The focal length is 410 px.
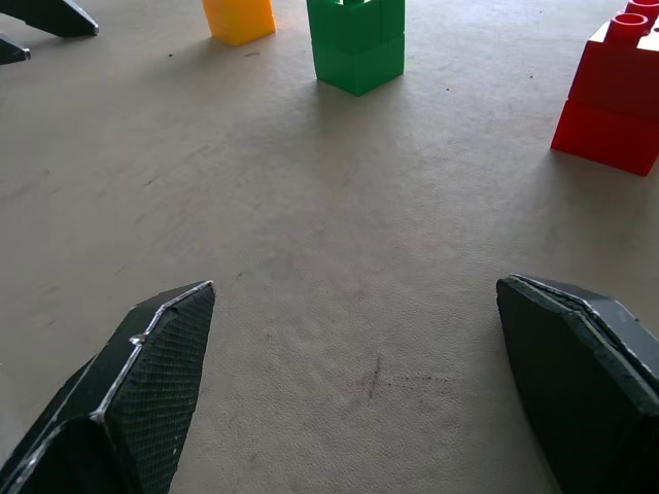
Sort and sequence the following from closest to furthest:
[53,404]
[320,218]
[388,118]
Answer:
[53,404]
[320,218]
[388,118]

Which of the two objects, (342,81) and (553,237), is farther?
(342,81)

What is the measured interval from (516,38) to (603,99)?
10.7cm

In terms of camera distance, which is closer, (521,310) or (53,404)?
(53,404)

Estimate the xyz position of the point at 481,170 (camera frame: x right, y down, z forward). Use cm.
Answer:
(5.6, -2.7, 14.4)

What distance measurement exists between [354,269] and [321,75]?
0.13 meters

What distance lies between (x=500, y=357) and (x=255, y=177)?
4.12 inches

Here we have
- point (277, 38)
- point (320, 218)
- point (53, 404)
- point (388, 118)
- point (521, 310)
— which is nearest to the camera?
point (53, 404)

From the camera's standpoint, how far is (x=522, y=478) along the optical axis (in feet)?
0.26

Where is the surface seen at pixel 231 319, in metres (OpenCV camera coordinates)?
(-0.026, 0.020, 0.112)

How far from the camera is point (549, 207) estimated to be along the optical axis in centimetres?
12.8

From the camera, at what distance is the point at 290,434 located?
8.9cm

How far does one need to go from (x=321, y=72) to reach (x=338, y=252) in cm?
11.9

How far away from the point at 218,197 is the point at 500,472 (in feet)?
0.39

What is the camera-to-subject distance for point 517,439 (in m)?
0.08

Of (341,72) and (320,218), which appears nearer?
(320,218)

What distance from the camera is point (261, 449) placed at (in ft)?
0.29

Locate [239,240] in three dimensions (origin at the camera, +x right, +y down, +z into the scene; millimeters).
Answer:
(-28, -2, 133)

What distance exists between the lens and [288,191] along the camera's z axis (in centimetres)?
14.7

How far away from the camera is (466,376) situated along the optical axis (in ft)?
0.31

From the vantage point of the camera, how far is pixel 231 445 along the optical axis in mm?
89

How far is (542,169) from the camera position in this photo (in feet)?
0.46

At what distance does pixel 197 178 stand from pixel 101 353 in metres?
0.11
